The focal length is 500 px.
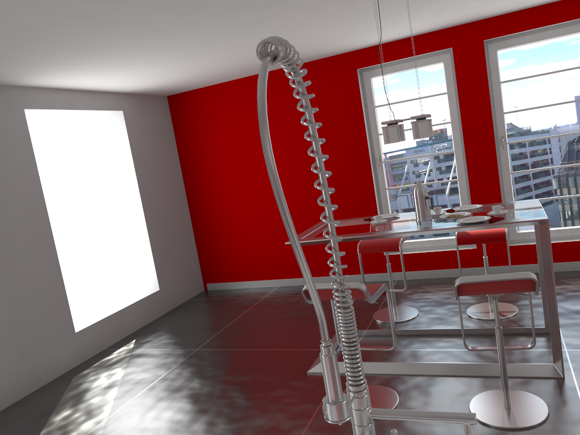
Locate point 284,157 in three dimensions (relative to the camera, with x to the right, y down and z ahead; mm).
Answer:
(-71, -720, 5999)

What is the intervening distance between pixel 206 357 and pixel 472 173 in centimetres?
324

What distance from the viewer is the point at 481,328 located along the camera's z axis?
3897 millimetres

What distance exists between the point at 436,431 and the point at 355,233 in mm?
1361

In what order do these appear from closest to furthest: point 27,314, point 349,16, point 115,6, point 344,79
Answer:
1. point 115,6
2. point 349,16
3. point 27,314
4. point 344,79

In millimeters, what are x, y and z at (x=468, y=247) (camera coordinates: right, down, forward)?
(1945, 324, 5467)

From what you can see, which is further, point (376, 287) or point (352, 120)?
point (352, 120)

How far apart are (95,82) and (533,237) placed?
15.4ft

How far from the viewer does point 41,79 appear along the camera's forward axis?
4317 mm

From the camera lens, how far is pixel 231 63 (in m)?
5.05

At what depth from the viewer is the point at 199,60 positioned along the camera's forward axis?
15.3 feet

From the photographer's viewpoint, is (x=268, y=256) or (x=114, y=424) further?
(x=268, y=256)

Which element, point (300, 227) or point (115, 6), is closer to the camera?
point (115, 6)

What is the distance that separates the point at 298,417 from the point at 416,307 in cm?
202

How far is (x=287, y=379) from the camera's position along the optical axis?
3.69 meters

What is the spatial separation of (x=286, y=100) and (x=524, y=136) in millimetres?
2594

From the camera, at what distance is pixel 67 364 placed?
4.62 m

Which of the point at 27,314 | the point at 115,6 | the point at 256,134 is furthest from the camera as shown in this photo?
the point at 256,134

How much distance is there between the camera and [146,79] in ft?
16.8

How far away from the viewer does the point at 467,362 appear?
3490mm

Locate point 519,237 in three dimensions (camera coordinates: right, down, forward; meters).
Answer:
(2.42, 0.21, 5.29)

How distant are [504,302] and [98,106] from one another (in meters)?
4.48

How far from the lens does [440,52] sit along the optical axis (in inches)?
207
